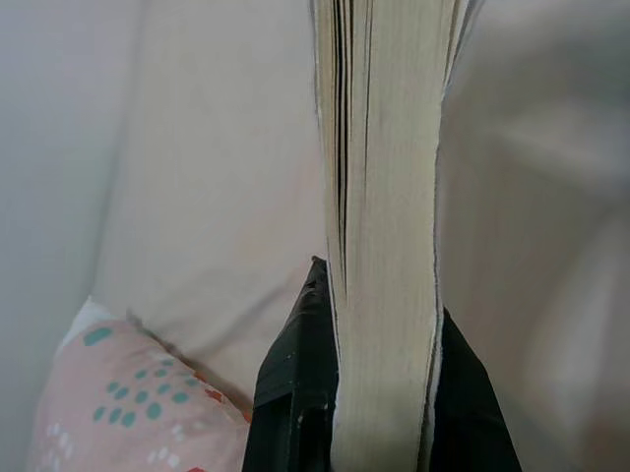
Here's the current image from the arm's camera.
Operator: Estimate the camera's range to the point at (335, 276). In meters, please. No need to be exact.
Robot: 0.07
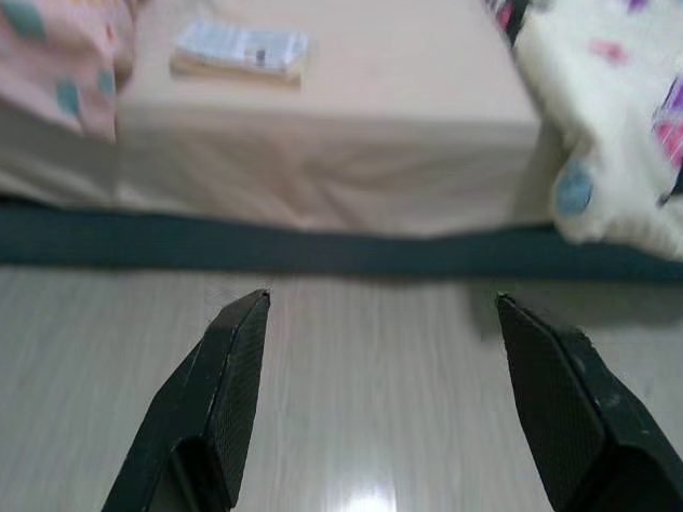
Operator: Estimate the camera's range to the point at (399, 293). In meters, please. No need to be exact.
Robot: 0.98
